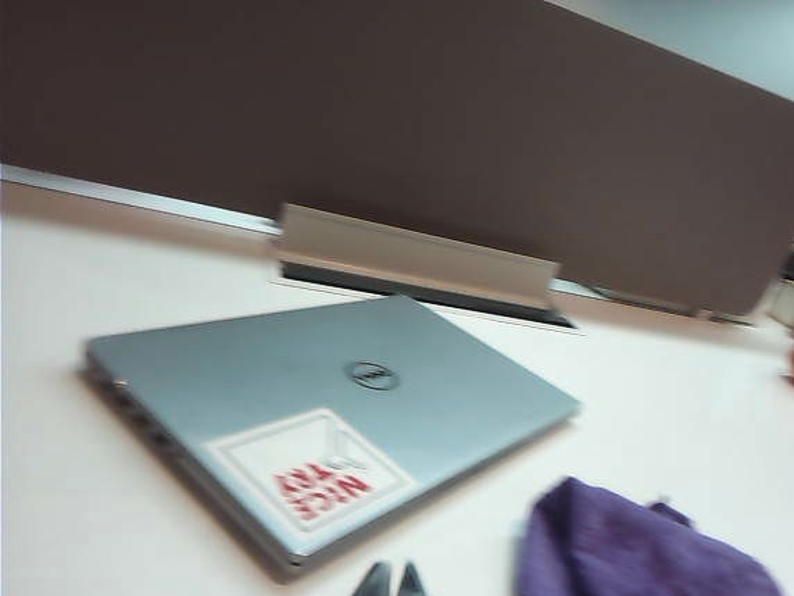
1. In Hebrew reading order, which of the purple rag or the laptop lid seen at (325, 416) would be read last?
the laptop lid
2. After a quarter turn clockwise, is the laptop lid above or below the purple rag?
above
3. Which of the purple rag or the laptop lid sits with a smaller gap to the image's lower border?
the purple rag
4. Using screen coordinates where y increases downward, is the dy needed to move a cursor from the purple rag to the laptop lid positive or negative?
negative
